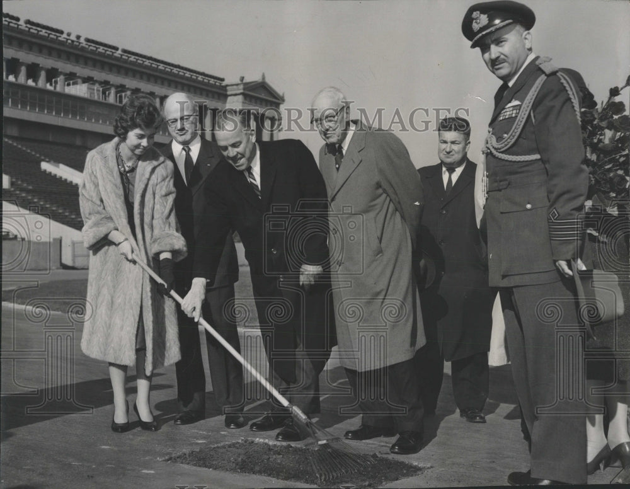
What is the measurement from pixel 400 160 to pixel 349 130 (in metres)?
0.34

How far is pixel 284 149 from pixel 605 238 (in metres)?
1.91

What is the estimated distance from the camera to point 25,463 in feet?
14.0

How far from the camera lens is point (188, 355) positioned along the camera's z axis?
5008mm

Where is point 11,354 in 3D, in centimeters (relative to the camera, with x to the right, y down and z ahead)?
(-173, 63, 470)

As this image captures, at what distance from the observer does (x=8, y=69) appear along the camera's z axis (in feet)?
14.8

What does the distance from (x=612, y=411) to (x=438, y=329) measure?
1.09m

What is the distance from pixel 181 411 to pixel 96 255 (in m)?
1.08

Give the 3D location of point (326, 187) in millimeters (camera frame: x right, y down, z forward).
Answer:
(64, -330, 4766)

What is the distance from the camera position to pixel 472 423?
5062mm

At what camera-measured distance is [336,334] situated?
483cm

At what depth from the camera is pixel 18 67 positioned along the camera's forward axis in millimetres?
4539

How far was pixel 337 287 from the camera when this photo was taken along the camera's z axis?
4.77 meters

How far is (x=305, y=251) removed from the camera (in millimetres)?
4695

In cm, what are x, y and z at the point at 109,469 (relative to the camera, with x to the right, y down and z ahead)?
(-107, 117, 429)

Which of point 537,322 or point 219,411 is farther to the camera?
point 219,411

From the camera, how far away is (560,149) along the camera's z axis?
414 centimetres

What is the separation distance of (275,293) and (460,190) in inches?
52.3

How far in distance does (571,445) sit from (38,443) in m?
2.80
